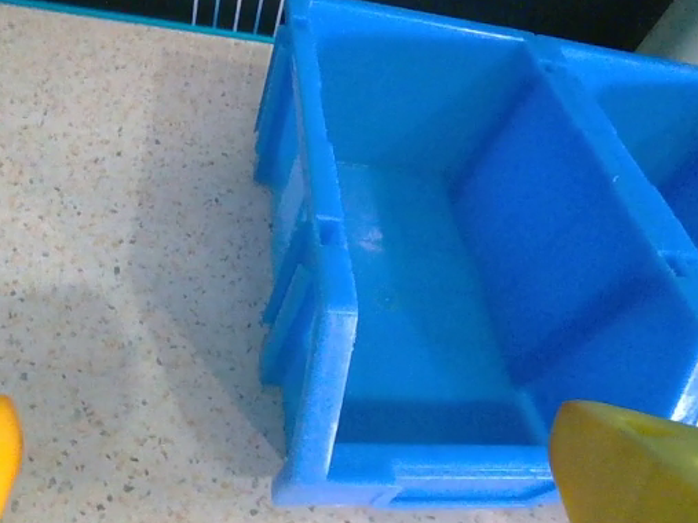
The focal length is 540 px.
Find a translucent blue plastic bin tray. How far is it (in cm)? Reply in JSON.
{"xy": [493, 212], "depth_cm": 32.2}
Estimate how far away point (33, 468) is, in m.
0.217
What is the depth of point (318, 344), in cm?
16.6
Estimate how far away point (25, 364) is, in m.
0.244
